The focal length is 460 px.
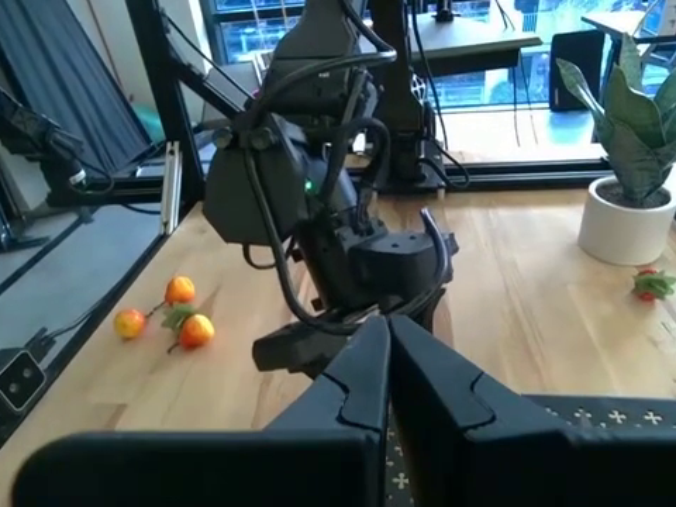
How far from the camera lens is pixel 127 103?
10.793 ft

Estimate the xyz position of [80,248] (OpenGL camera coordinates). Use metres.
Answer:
(-1.344, 0.026, -2.401)

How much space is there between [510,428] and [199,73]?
72.9cm

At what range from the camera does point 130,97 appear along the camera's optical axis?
3.374 meters

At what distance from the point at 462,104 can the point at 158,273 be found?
351.8 cm

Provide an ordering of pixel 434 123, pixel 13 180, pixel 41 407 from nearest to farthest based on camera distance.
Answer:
pixel 41 407, pixel 434 123, pixel 13 180

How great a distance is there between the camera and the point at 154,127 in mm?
3407

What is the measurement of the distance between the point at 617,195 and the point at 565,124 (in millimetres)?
3059

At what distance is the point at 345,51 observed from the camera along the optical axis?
1.044ft

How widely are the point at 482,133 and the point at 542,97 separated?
722mm

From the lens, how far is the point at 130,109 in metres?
3.293

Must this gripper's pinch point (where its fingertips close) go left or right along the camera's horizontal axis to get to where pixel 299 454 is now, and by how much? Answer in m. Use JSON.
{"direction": "left", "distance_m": 0.016}

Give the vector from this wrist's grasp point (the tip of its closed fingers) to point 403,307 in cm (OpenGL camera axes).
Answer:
(3.1, -1.8, -19.9)

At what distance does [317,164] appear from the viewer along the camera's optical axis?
11.57 inches

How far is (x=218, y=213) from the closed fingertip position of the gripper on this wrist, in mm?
181

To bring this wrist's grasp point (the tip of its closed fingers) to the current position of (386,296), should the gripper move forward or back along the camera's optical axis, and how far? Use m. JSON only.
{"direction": "forward", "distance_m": 0.206}

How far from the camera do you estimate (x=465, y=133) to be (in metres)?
3.222

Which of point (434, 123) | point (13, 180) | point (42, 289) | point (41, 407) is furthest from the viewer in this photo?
point (13, 180)

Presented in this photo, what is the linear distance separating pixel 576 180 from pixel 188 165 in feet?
2.042

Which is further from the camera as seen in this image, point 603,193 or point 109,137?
point 109,137

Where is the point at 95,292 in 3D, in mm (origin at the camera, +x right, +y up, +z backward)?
(-1073, -171, -2028)

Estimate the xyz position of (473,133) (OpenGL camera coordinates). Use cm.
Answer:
(96.5, 85.3, -319.6)

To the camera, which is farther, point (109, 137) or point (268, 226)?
point (109, 137)

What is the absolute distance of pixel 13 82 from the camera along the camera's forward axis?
2.343 meters

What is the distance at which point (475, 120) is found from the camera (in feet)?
11.278

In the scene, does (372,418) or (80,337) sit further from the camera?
(80,337)

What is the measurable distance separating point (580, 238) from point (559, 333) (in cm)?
17.7
